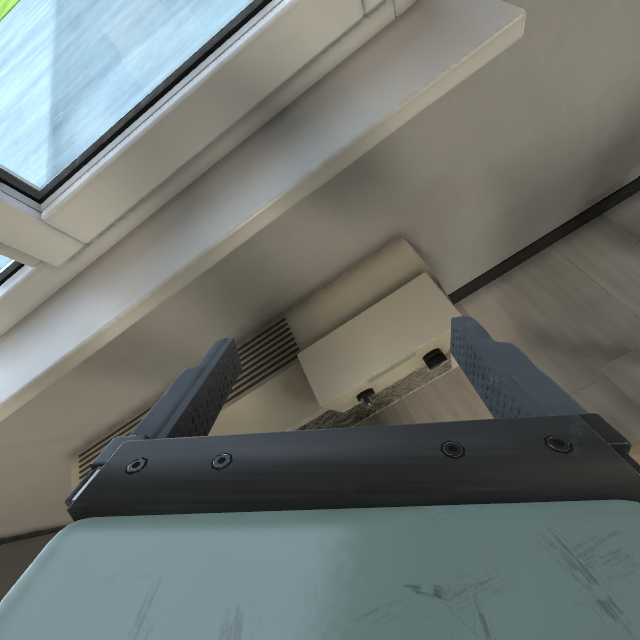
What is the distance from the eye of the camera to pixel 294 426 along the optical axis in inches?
28.18

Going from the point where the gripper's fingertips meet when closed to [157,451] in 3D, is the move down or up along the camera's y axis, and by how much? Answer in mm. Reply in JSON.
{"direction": "down", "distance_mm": 19}

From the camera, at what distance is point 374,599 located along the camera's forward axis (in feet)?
0.141

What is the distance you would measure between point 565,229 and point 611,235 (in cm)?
14.7

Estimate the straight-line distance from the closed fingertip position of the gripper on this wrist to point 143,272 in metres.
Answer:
0.404

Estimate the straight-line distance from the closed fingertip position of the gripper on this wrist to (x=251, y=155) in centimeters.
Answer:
39.5

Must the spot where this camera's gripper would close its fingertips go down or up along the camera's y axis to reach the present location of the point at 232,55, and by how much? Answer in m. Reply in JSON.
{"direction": "up", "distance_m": 0.324}

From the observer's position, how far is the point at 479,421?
0.071 m

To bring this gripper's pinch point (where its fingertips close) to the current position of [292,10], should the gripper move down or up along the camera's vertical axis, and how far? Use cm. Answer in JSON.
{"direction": "up", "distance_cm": 36.7}

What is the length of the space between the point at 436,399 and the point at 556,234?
67.2 cm

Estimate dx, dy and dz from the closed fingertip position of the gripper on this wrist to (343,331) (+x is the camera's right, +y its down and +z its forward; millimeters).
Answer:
(35, 10, 443)

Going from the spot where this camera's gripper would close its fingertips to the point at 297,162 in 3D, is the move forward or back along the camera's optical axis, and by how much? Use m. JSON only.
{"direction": "forward", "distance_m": 0.240}

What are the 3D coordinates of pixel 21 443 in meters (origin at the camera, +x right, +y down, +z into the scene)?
(-0.678, 0.280, 0.704)

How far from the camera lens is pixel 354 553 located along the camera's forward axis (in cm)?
4.9

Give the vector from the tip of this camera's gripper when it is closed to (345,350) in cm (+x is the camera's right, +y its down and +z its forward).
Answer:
(3.8, 4.5, 42.7)

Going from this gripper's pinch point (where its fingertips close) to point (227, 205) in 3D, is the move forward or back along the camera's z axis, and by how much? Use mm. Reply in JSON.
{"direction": "forward", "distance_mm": 267}

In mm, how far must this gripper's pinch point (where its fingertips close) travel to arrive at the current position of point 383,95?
370

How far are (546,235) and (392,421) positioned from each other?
0.790m

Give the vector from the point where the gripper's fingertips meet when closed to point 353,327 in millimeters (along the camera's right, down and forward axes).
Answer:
(54, 2, 437)

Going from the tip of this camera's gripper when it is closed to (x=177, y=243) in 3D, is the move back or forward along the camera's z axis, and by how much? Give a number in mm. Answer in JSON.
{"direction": "forward", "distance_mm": 282}
